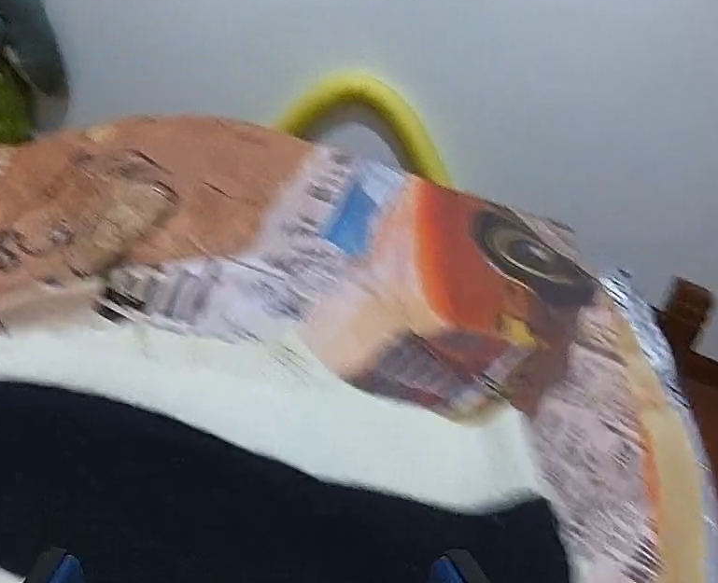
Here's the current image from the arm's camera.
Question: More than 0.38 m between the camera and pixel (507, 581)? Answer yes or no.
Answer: No

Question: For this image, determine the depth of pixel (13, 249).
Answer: It's roughly 0.550 m from the lens.

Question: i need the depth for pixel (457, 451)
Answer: Around 0.277 m.

